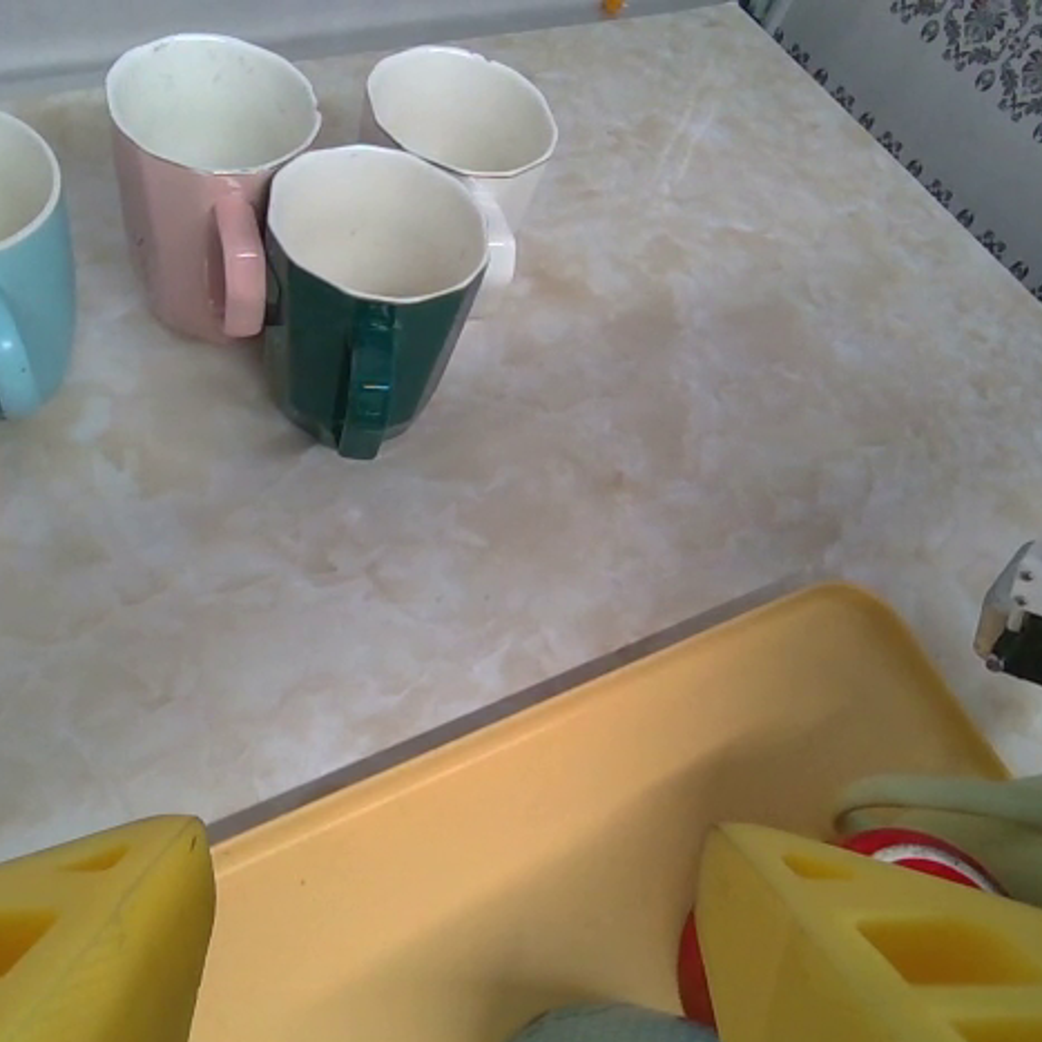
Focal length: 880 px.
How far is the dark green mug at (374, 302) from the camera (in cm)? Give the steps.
Real size ≈ 7.7 cm
Endpoints: (268, 302), (471, 302)
Apparent size = 471 − 268 = 203 px
Distance = focal length × real size ÷ apparent size = 880 × 7.7 ÷ 203 = 33.4 cm
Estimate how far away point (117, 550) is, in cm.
35.9
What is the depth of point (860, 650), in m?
0.41
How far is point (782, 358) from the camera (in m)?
0.51
